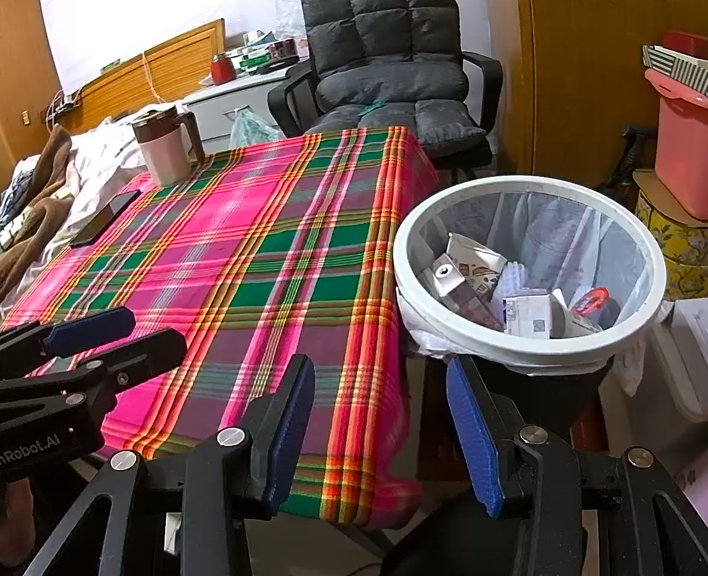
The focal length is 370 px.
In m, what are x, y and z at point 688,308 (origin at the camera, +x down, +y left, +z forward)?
(0.041, -0.543, 0.425)

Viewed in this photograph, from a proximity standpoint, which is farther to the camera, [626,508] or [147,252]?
[147,252]

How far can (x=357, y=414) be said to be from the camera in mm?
211

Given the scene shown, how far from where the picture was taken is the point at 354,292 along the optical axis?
0.291 m

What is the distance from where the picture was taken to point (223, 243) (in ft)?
1.289

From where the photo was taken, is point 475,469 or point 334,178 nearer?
point 475,469

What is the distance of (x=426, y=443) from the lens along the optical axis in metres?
0.424

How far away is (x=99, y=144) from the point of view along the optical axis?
1163 millimetres

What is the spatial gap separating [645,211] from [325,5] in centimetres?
88.0

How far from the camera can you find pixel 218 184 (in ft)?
1.747

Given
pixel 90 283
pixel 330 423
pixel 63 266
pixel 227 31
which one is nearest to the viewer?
pixel 330 423

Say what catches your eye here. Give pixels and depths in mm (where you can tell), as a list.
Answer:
- mug [165,150]: 540 mm
- dark phone [104,226]: 517 mm
- grey padded chair [386,65]: 864 mm
- white-rimmed trash bin [531,347]: 209 mm
- bed [23,211]
- plaid tablecloth [265,247]: 366 mm

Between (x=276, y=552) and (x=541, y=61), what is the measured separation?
0.980m

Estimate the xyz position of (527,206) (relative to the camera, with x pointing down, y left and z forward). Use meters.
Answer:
(-0.090, -0.191, 0.374)

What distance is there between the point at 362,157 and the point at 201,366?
361mm

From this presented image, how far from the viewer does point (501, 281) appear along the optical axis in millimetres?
349

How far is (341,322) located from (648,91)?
665 millimetres

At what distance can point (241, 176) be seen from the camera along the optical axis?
53.2cm
